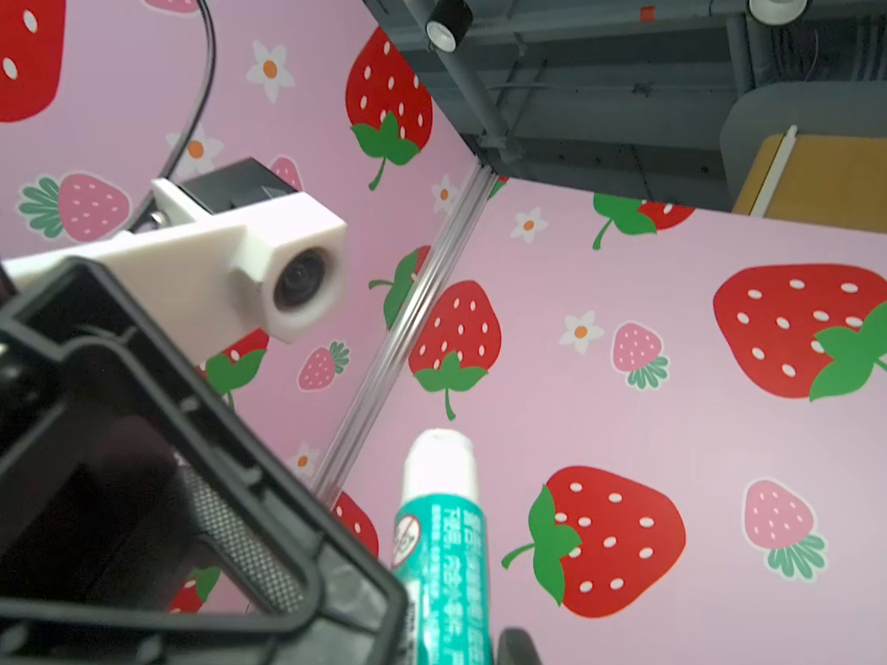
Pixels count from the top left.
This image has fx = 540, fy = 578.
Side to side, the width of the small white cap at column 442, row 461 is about 16 mm.
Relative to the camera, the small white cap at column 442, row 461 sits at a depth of 117 mm.
